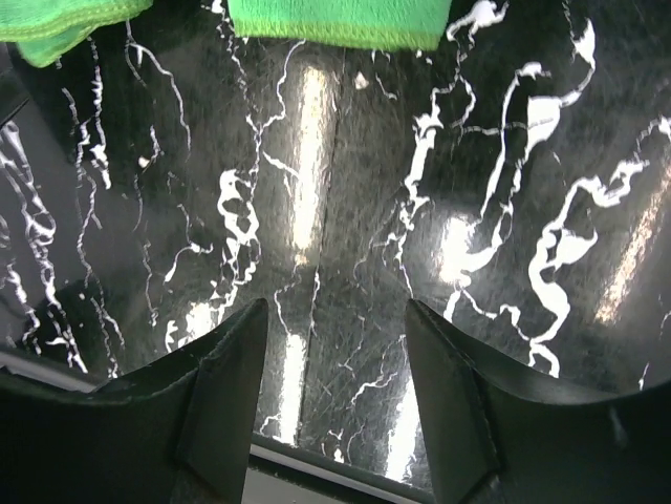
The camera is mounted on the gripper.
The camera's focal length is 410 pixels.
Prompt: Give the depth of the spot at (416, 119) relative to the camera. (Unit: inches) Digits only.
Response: 7.3

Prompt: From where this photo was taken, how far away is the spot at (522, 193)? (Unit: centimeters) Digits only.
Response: 18.7

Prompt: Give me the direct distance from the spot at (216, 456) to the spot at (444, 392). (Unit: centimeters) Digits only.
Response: 5.3

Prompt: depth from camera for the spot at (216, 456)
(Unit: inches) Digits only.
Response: 3.5

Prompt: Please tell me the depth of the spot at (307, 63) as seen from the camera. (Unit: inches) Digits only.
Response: 7.5

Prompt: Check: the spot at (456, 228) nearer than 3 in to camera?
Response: no

